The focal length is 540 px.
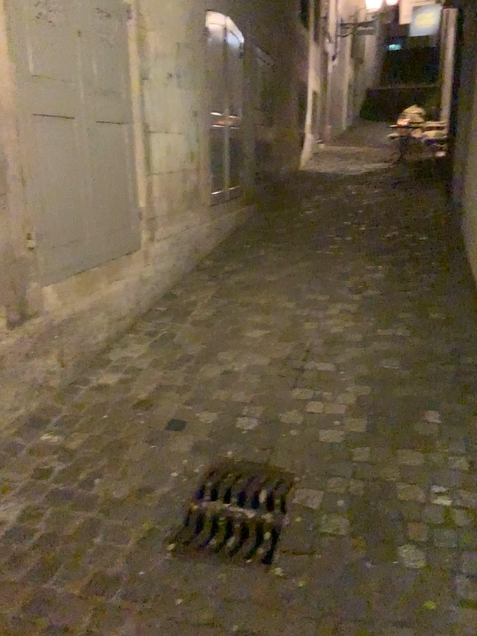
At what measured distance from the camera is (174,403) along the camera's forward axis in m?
2.67

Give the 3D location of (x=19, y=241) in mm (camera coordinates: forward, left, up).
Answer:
(2406, 981, 344)

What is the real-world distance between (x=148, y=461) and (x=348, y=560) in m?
0.91

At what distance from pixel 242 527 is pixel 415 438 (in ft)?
2.85

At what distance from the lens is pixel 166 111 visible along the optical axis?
3.98 meters

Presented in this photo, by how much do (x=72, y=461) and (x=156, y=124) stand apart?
2.52 m

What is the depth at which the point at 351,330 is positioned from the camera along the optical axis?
3.42 meters

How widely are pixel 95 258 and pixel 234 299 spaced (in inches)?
47.1

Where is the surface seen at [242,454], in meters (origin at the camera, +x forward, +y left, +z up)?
(2.32, -0.02, -0.59)

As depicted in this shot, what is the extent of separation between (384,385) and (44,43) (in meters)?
2.31

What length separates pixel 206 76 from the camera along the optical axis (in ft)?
16.2

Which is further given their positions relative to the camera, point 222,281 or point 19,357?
point 222,281

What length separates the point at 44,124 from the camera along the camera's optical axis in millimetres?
2504

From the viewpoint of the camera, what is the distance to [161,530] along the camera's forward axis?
1.93 meters

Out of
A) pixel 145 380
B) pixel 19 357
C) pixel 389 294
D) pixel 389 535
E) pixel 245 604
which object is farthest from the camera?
pixel 389 294

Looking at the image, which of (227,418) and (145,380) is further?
(145,380)

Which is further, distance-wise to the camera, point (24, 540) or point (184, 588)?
point (24, 540)

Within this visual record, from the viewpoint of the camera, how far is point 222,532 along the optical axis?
1935 mm

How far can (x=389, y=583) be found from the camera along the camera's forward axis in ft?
5.41

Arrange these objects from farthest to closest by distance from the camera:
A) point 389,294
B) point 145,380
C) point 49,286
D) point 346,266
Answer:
point 346,266 → point 389,294 → point 145,380 → point 49,286

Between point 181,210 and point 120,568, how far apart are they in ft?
10.4

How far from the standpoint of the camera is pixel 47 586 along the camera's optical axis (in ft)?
5.52

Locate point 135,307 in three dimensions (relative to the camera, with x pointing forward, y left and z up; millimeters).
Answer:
(3672, 699, 75)
